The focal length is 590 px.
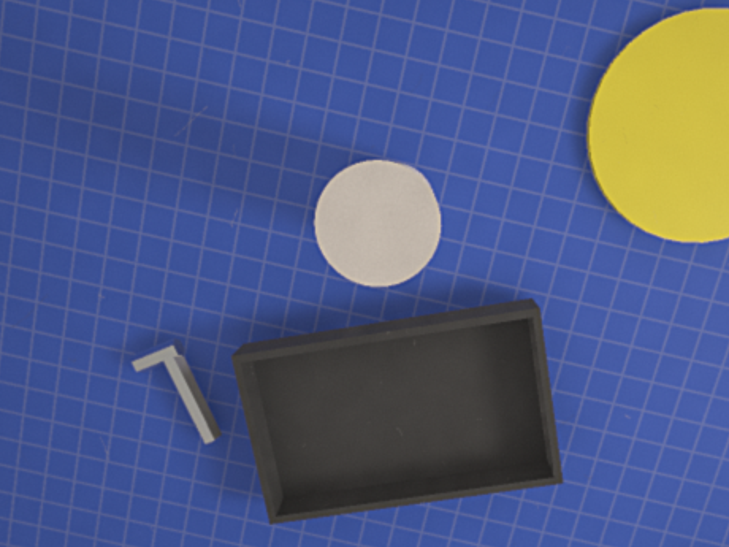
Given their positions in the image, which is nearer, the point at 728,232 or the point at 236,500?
the point at 728,232

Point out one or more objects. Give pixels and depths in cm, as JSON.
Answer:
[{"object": "cylinder", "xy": [377, 222], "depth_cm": 17.0}, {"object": "coaster", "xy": [704, 126], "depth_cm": 22.7}, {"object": "tray", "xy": [400, 411], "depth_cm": 26.2}, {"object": "hex key", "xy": [183, 382], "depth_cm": 26.4}]

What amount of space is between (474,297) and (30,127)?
0.200 m

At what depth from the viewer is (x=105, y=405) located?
0.278 m

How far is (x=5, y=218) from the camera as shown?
0.266 meters

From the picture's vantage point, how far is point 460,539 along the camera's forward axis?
0.897 feet

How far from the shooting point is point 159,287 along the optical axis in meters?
0.265

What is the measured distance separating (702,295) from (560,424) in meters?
0.083

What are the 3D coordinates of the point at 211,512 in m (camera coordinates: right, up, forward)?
(-0.071, -0.112, 0.283)

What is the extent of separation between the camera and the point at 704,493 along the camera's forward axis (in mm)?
258

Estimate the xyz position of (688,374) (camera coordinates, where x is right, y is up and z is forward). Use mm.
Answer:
(142, -44, 249)

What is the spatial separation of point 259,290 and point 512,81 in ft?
0.453

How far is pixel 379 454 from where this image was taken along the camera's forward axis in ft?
0.874

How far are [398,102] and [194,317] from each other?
0.128 meters

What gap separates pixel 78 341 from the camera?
27.3 centimetres

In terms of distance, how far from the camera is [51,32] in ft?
0.820
